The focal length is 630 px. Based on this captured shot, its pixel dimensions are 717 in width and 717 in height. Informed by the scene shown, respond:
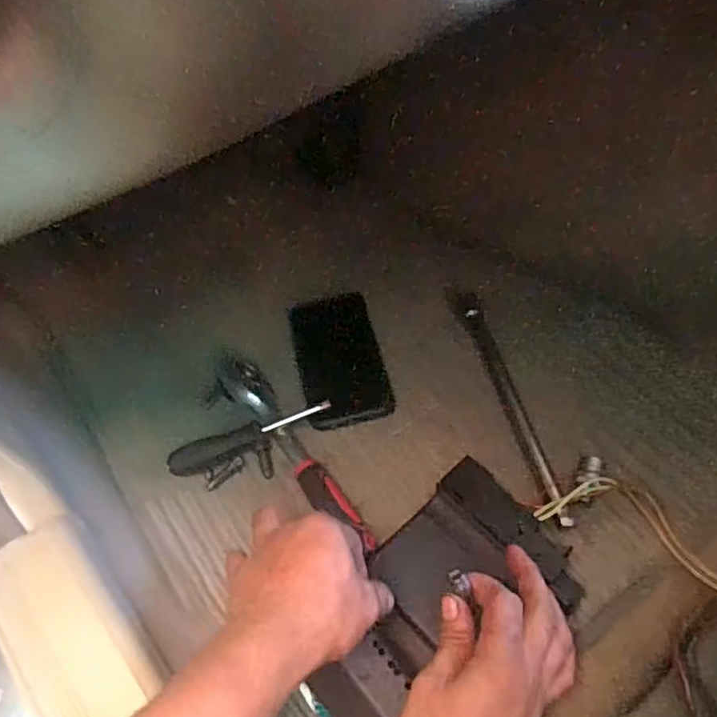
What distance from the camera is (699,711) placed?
1.329ft

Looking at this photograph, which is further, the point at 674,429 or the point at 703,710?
the point at 674,429

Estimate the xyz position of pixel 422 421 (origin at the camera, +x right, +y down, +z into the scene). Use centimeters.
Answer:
(5.7, 5.7, 56.5)

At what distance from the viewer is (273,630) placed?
0.314 meters

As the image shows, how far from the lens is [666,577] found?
459 mm

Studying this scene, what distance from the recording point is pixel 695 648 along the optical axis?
42.6 cm

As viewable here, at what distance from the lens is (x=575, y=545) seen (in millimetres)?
485

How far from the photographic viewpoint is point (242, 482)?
555mm

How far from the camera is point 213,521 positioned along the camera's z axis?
0.538 m

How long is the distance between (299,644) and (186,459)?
0.271 m

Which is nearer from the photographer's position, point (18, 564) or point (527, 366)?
point (18, 564)

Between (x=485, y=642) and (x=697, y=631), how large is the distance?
0.178m

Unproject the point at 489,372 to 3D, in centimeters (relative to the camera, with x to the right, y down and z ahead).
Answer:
(11.9, 1.3, 57.3)

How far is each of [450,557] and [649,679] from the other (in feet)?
0.508

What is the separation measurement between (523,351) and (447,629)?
287mm

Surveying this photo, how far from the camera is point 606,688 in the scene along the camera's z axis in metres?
0.429

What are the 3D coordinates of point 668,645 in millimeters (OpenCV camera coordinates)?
(216, 200, 433)

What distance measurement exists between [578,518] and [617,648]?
0.096 meters

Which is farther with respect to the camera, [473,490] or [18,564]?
[473,490]

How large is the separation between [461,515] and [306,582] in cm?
17.1

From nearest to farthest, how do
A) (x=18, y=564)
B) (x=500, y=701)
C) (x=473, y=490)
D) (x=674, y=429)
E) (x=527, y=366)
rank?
(x=500, y=701) < (x=18, y=564) < (x=473, y=490) < (x=674, y=429) < (x=527, y=366)

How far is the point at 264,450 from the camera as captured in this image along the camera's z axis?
55.7 centimetres

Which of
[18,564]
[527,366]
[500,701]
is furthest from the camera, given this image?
[527,366]
